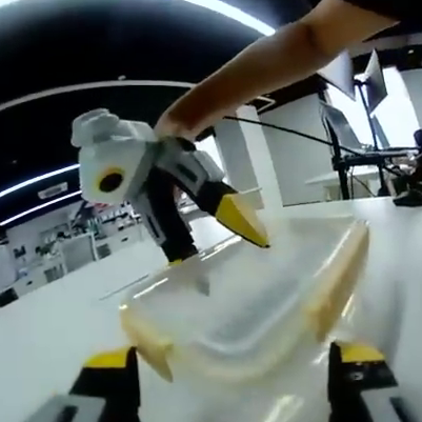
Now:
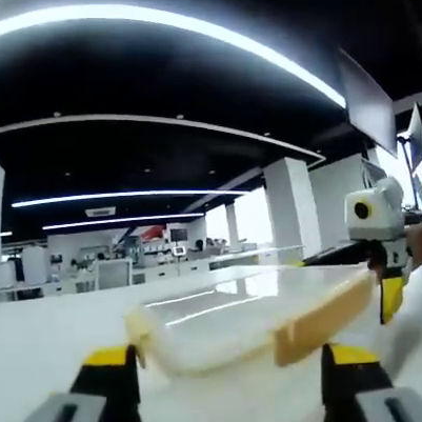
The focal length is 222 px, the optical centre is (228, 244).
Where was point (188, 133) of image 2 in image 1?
[131, 92]
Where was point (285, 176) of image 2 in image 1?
[235, 122]
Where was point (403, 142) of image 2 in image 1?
[360, 85]
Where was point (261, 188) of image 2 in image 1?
[210, 137]
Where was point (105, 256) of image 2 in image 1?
[65, 234]
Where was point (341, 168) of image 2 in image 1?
[293, 111]
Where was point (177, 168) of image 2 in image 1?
hidden
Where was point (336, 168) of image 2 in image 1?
[287, 111]
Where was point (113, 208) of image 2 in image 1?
[64, 184]
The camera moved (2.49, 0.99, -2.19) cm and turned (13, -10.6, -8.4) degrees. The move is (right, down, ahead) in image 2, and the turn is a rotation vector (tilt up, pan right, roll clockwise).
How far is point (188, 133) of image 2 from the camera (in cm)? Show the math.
Match in image 1: (131, 92)
Lens distortion: too large to triangulate
Depth by eye ~ 316.2 cm
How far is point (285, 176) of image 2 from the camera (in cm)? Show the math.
Match in image 1: (235, 122)
Lens distortion: too large to triangulate
Depth by eye ~ 450.0 cm
